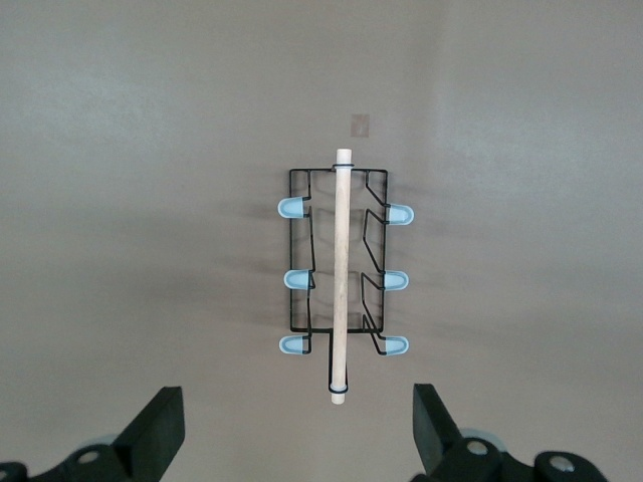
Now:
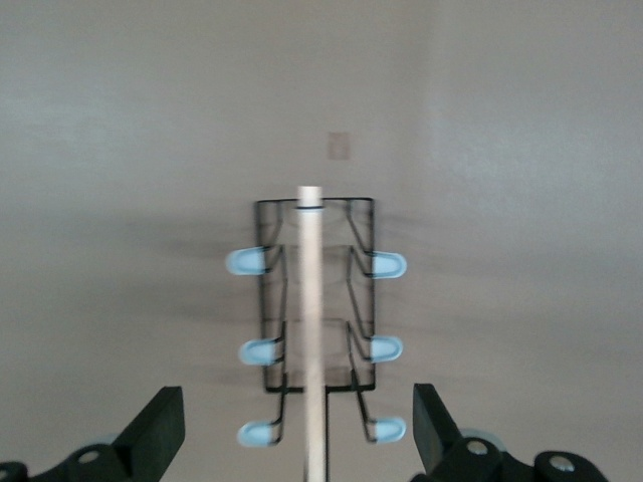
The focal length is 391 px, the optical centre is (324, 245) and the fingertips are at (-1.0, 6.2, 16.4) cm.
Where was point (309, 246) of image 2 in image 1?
[342, 194]
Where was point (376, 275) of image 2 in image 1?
[389, 222]
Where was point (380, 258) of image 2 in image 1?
[393, 209]
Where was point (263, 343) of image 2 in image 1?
[301, 272]
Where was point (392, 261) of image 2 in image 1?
[403, 211]
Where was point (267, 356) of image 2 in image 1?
[304, 283]
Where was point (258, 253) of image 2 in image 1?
[300, 200]
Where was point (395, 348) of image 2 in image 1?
[403, 280]
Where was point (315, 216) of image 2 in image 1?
[347, 172]
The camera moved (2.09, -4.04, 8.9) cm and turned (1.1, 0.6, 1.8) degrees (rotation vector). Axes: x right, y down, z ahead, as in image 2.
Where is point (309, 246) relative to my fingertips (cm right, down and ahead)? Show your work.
In image 1: (342, 194)
Lens distortion: small
Without the rotation = (342, 194) rotated by (-1.1, -0.6, -1.8) degrees = (336, 201)
Disparity in y = 201 − 246 = -45 px
Pixels from centre = 201 − 245 = -44 px
Depth = (focal length × move down − pixels from centre × move ahead) ÷ disparity = (391 × (-4.04) − (-44) × 8.9) ÷ (-45) = (-1579.64 − (-391.6)) ÷ (-45) = -1188.04 ÷ (-45) = 26.4 cm
Right of the camera = (x − centre x) × depth ÷ focal length = (309 − 324) × 26.4 ÷ 391 = -1.0 cm
Down from the camera = (y − centre y) × depth ÷ focal length = (246 − 245) × 26.4 ÷ 391 = 0.1 cm
Offset = (right, down, depth) − fingertips = (-1.0, 0.1, 26.4) − (-1.0, 6.2, 16.4) = (0.0, -6.1, 10.0) cm
Is that point where the fingertips would close? no
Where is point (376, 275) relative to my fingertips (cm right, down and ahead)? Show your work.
In image 1: (389, 222)
Lens distortion: small
Without the rotation = (389, 222) rotated by (-1.1, -0.6, -1.8) degrees = (384, 228)
Disparity in y = 228 − 275 = -47 px
Pixels from centre = 228 − 245 = -17 px
Depth = (focal length × move down − pixels from centre × move ahead) ÷ disparity = (391 × (-4.04) − (-17) × 8.9) ÷ (-47) = (-1579.64 − (-151.3)) ÷ (-47) = -1428.34 ÷ (-47) = 30.4 cm
Right of the camera = (x − centre x) × depth ÷ focal length = (376 − 324) × 30.4 ÷ 391 = 4.0 cm
Down from the camera = (y − centre y) × depth ÷ focal length = (275 − 245) × 30.4 ÷ 391 = 2.3 cm
Offset = (right, down, depth) − fingertips = (4.0, 2.3, 30.4) − (-1.0, 6.2, 16.4) = (5.0, -3.9, 14.0) cm
Is that point where the fingertips would close? no
